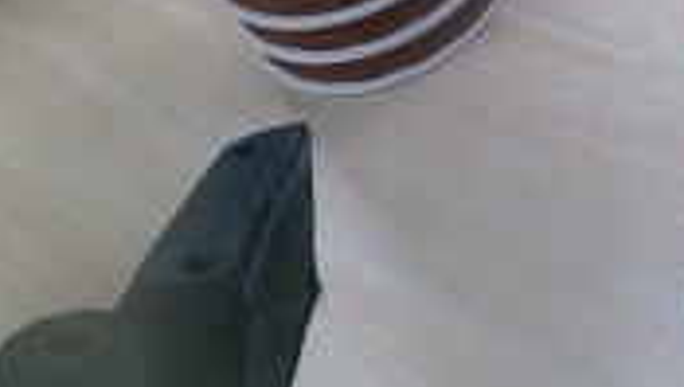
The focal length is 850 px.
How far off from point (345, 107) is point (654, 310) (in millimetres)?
109

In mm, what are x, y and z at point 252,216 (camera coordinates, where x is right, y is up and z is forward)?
(-9, -2, 86)

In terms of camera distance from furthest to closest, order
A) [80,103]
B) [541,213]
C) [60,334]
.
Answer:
[80,103]
[541,213]
[60,334]

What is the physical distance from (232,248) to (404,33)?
0.161 meters

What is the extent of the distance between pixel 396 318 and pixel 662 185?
7.1 cm

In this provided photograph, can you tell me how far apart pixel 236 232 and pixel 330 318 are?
132mm

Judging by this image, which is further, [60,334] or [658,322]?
[658,322]

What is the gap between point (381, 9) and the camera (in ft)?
0.730

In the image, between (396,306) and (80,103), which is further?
(80,103)

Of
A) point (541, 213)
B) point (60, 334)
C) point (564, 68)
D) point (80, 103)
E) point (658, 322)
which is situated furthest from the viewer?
point (80, 103)

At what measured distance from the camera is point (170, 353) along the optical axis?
0.078m

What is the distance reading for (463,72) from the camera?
0.240 metres

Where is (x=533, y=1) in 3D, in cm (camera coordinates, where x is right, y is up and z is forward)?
(5.7, 5.7, 24.3)

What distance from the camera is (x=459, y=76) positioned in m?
0.239

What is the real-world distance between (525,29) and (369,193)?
0.066 metres

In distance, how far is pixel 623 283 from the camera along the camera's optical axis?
0.186 metres

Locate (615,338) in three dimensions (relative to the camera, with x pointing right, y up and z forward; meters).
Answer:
(0.059, -0.031, 0.180)

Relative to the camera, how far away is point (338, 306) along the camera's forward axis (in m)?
0.213

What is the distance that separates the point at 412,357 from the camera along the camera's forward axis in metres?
0.198

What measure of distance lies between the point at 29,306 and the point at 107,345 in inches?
7.70

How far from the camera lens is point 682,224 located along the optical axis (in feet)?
0.617

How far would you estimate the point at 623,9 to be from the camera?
229 mm

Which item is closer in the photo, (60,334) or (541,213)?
(60,334)
